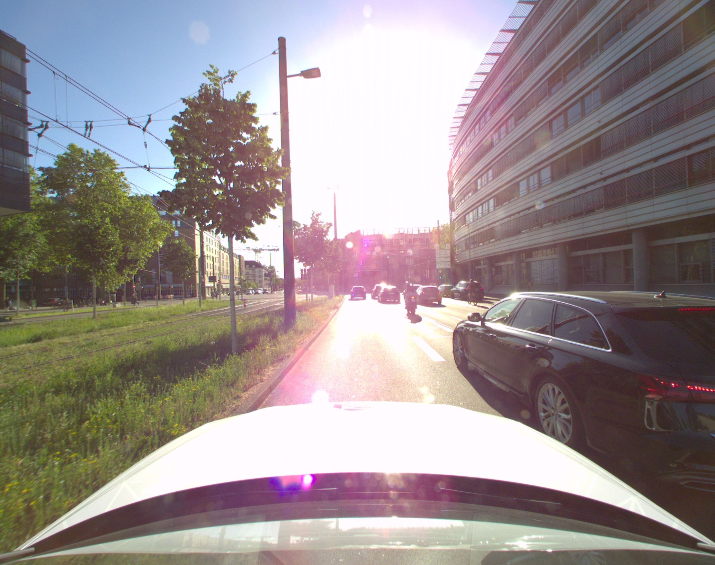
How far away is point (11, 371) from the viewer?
21.6 feet

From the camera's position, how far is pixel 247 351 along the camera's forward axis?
22.7 ft

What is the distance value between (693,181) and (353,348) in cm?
1917

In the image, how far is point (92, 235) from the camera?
1693 centimetres

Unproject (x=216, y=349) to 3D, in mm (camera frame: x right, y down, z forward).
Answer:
(-3236, 1518, 7075)

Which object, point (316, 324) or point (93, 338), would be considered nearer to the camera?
point (316, 324)

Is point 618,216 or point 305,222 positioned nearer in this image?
point 305,222

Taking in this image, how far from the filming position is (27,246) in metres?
24.1

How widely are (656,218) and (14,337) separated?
29120 mm

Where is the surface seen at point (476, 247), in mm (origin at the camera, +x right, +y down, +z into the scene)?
(14550, -4170, 38451)

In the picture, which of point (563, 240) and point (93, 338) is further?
point (563, 240)

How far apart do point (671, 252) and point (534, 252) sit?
37.2ft

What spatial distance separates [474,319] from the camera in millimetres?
4595

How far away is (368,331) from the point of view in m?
10.2

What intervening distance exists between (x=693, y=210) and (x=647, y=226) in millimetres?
2897

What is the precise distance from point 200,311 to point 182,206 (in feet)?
67.6

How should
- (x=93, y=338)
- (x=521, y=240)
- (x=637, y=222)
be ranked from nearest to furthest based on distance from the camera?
1. (x=93, y=338)
2. (x=637, y=222)
3. (x=521, y=240)

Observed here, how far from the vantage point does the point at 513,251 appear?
3102 cm

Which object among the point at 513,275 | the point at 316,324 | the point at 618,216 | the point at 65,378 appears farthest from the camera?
the point at 513,275

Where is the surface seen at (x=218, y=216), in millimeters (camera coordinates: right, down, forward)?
(-2890, -1351, 6450)

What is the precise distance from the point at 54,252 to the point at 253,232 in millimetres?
48027

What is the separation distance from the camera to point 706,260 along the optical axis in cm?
1574

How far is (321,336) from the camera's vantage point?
9382 mm
